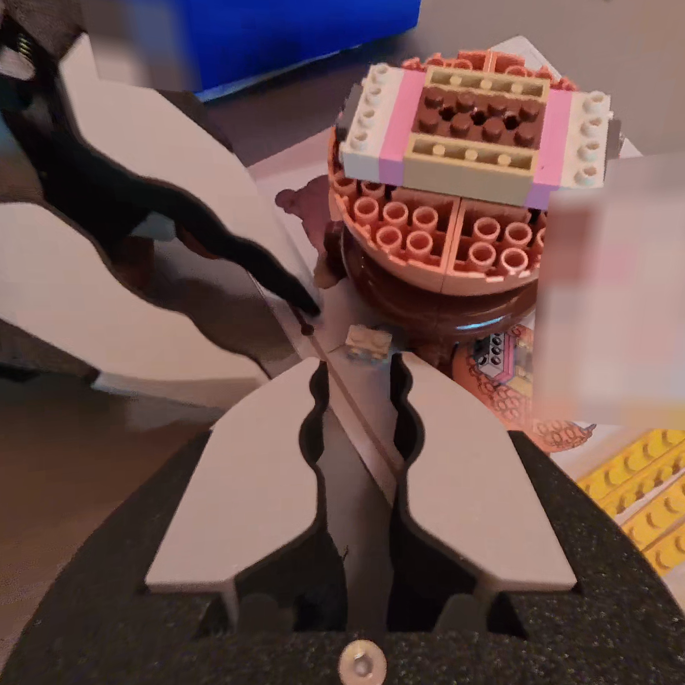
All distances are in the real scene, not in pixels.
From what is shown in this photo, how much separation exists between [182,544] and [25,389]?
134 mm

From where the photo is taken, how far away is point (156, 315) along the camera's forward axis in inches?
4.25

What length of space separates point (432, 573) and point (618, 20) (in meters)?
0.28

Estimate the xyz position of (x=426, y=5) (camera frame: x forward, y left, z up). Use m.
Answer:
(0.232, -0.046, 0.173)

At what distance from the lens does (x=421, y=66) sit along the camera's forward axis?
0.13m

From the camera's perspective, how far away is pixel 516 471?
77 mm

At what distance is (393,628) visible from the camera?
0.374ft

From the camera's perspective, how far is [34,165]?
0.12m

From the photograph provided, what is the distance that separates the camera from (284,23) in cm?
19.2

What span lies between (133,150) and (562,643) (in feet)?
0.46

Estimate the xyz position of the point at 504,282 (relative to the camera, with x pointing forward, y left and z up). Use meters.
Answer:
(0.102, -0.042, 0.014)

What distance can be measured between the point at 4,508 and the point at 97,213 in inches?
4.24

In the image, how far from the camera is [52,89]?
11.2cm

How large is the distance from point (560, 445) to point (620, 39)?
0.21 metres

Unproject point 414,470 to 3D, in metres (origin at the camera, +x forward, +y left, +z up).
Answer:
(0.079, -0.015, -0.027)

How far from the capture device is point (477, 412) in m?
0.10

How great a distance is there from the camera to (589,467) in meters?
0.12
